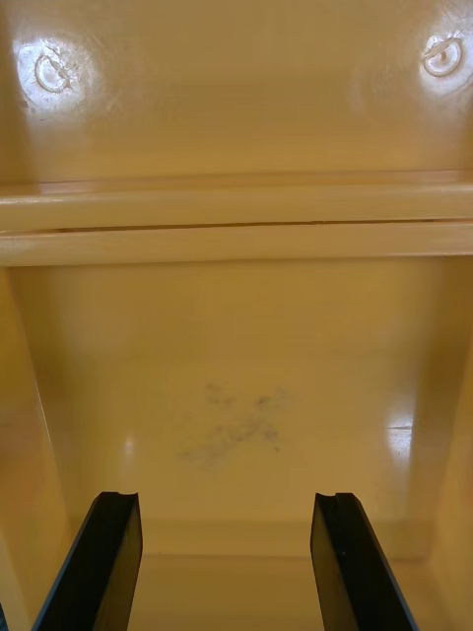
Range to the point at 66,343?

26.4 cm.

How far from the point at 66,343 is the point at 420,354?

23.9 cm.

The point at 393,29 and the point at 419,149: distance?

6.1 cm.

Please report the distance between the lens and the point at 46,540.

29.1 cm.

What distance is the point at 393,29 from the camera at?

19.5 cm.

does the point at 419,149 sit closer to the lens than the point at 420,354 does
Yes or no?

Yes.

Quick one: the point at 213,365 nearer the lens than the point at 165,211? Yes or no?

No.

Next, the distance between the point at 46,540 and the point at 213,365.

18.8 cm.

